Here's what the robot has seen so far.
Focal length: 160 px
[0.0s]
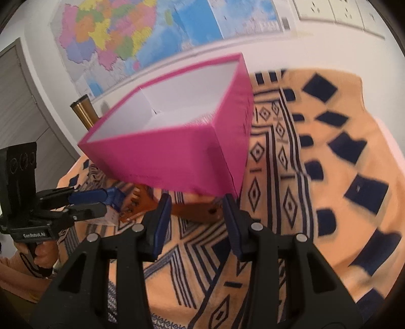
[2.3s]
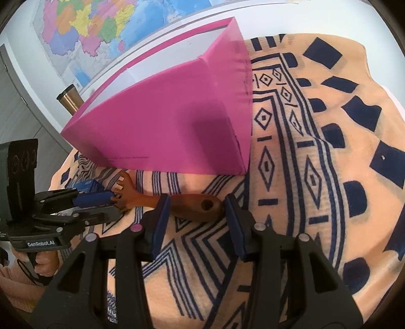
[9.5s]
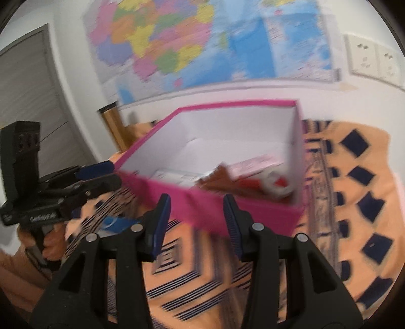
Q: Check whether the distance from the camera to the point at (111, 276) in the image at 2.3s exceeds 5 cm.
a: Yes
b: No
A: a
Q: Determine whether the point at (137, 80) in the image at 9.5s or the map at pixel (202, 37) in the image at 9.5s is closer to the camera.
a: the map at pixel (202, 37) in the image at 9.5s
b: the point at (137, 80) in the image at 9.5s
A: a
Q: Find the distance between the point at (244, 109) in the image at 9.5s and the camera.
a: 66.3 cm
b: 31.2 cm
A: b
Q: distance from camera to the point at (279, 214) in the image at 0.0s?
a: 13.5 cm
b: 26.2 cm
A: a
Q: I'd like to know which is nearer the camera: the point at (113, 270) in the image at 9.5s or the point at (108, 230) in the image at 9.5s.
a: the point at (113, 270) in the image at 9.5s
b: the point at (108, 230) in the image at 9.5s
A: a
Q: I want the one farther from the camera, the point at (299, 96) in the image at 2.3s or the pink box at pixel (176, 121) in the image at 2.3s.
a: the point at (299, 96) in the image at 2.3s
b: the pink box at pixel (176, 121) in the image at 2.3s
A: a
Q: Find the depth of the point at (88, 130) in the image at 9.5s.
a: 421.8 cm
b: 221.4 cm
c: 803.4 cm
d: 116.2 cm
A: d
